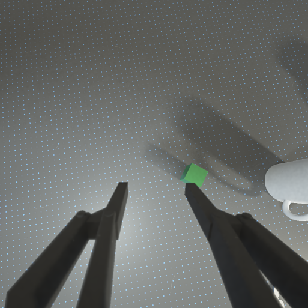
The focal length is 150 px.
If the end effector travels 0.1m straight along where it's pointed, does it stop short of the cube? -> Yes.
Is the mug on the gripper's right or left side? -> Right.
After a 0.3m push forward along its pointing axis, is the end effector still shy of the mug? -> No.
left or right for the cube -> Right.
